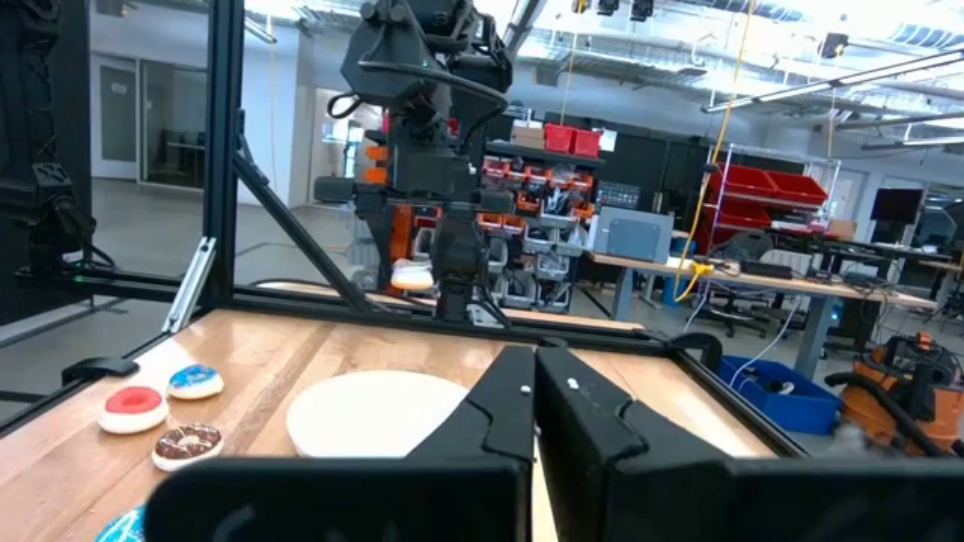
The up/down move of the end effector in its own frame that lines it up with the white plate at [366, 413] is 10 inches down.
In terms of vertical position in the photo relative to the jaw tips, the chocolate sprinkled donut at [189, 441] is further down.
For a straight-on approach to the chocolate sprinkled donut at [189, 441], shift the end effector 10 inches to the left and 8 inches down.
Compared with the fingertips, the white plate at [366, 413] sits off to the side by 5 inches to the left.
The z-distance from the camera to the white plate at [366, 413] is 20 inches.
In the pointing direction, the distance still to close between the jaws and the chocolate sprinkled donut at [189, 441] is 9 inches.
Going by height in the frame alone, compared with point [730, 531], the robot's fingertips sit higher.
